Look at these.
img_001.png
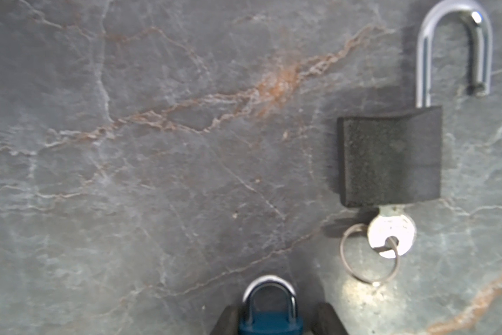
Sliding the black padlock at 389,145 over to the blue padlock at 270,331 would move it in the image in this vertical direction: down.
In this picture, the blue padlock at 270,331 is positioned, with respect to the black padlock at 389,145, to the left.
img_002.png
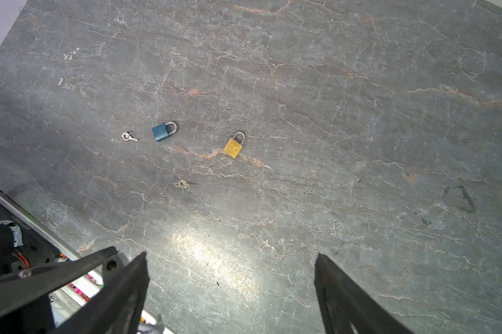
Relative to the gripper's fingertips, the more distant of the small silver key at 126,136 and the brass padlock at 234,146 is the small silver key.
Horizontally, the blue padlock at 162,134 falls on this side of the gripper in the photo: left
